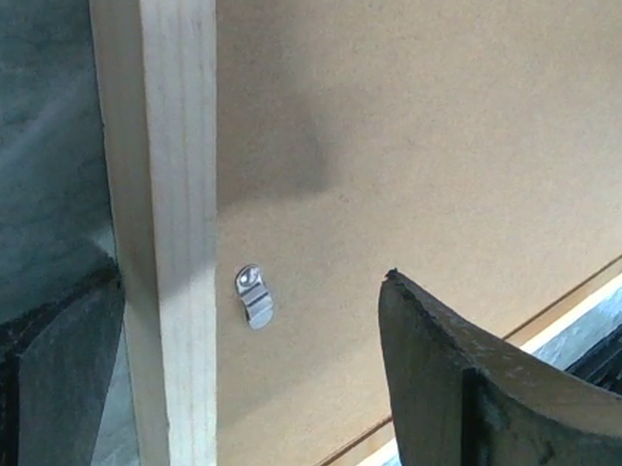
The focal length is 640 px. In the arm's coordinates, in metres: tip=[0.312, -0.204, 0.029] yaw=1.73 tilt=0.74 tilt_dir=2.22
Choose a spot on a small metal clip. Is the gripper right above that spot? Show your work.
Small metal clip: at (248, 282)
Where the gripper would land: (212, 252)
Error right in the picture ~ 0.012 m
Error up in the picture ~ -0.015 m
Picture right, in the arm's axes = (cos(yaw), sin(yaw)) = (cos(1.73), sin(1.73)) = (-0.159, 0.987)
Picture up, in the arm's axes = (-sin(yaw), cos(yaw)) = (-0.987, -0.159)
Move = error right * picture right + error up * picture up = 0.012 * (-0.159, 0.987) + (-0.015) * (-0.987, -0.159) = (0.013, 0.014) m
New position = tip + move = (0.312, -0.204) + (0.013, 0.014) = (0.325, -0.190) m
Length of the move = sqrt(0.013**2 + 0.014**2) = 0.019 m
Lined up (within 0.02 m)? 0.019 < 0.02, so yes
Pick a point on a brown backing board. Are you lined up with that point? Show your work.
Brown backing board: at (481, 0)
Where the gripper would land: (212, 252)
Error right in the picture ~ 0.090 m
Error up in the picture ~ 0.049 m
Picture right, in the arm's axes = (cos(yaw), sin(yaw)) = (cos(1.73), sin(1.73)) = (-0.159, 0.987)
Picture up, in the arm's axes = (-sin(yaw), cos(yaw)) = (-0.987, -0.159)
Move = error right * picture right + error up * picture up = 0.090 * (-0.159, 0.987) + 0.049 * (-0.987, -0.159) = (-0.063, 0.081) m
New position = tip + move = (0.312, -0.204) + (-0.063, 0.081) = (0.249, -0.123) m
Length of the move = sqrt((-0.063)**2 + 0.081**2) = 0.103 m
Lined up (within 0.02 m)? 0.103 >= 0.02, so no
